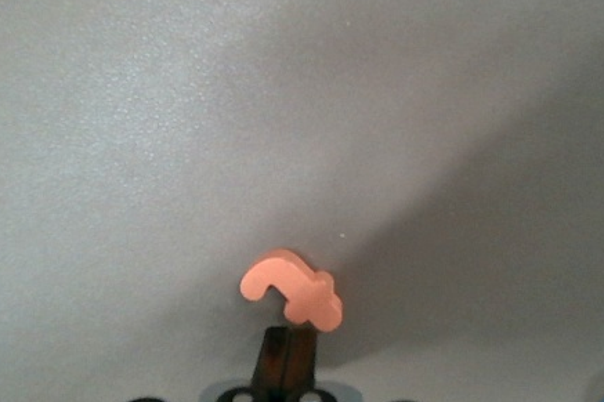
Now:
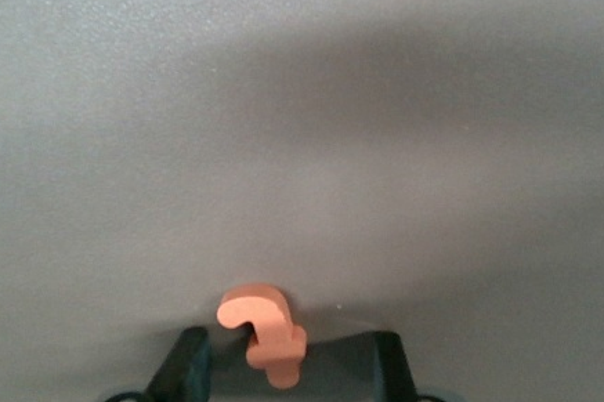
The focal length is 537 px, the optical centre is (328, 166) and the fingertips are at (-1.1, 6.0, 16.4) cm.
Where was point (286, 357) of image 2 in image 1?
[322, 301]
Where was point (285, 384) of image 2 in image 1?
[332, 325]
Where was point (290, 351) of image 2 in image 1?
[323, 294]
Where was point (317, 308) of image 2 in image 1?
[330, 249]
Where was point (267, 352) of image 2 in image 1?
[299, 303]
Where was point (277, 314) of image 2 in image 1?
[293, 269]
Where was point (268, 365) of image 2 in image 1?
[308, 314]
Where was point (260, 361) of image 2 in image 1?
[297, 313]
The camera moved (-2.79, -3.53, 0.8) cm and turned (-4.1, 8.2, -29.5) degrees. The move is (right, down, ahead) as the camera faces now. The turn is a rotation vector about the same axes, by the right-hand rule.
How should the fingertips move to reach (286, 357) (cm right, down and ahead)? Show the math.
Same point in image 1: (322, 301)
Lens distortion: small
Without the rotation = (322, 301) rotated by (4.1, -8.2, 29.5) degrees = (192, 225)
Shift in y = 225 − 357 = -132 px
Pixels from centre = 225 − 166 = 59 px
Depth = (focal length × move down − pixels from centre × move ahead) / shift = (537 × (-3.53) − 59 × 0.8) / (-132) = (-1895.61 − 47.2) / (-132) = -1942.81 / (-132) = 14.7 cm
Right of the camera = (x − centre x) × depth / focal length = (286 − 328) × 14.7 / 537 = -1.1 cm
Down from the camera = (y − centre y) × depth / focal length = (357 − 166) × 14.7 / 537 = 5.2 cm
From the fingertips = (right, down, depth) − fingertips = (-1.1, 5.2, 14.7) − (-1.1, 6.0, 16.4) = (0.0, -0.8, -1.7) cm
Between the fingers? yes
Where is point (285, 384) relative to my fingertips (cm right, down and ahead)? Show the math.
Same point in image 1: (332, 325)
Lens distortion: small
Without the rotation = (332, 325) rotated by (4.1, -8.2, 29.5) degrees = (189, 250)
Shift in y = 250 − 384 = -134 px
Pixels from centre = 250 − 166 = 84 px
Depth = (focal length × move down − pixels from centre × move ahead) / shift = (537 × (-3.53) − 84 × 0.8) / (-134) = (-1895.61 − 67.2) / (-134) = -1962.81 / (-134) = 14.6 cm
Right of the camera = (x − centre x) × depth / focal length = (285 − 328) × 14.6 / 537 = -1.2 cm
Down from the camera = (y − centre y) × depth / focal length = (384 − 166) × 14.6 / 537 = 5.9 cm
From the fingertips = (right, down, depth) − fingertips = (-1.2, 5.9, 14.6) − (-1.1, 6.0, 16.4) = (-0.1, -0.1, -1.8) cm
Between the fingers? yes
